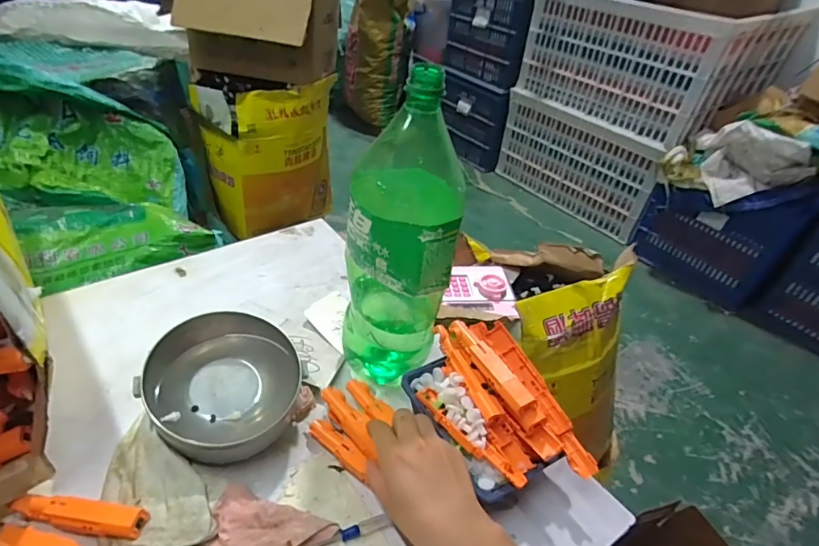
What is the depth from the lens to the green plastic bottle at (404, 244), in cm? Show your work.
Edges: (416, 62), (394, 382)
Real size across the line of sight ≈ 31.7 cm
Apparent size = √((416 − 394)² + (382 − 62)²) = 321 px
Focal length ≈ 470 px
Distance = focal length × real size ÷ apparent size = 470 × 31.7 ÷ 321 = 46.4 cm
